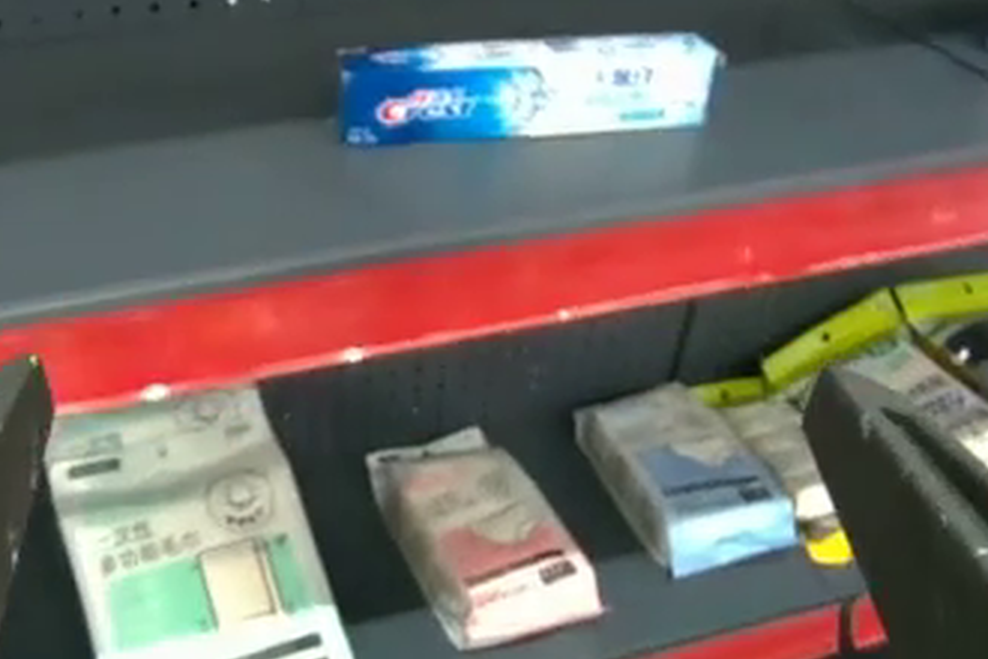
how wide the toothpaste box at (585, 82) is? ~49 mm
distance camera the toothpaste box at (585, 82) ~526 mm
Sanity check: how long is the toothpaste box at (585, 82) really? ~202 mm
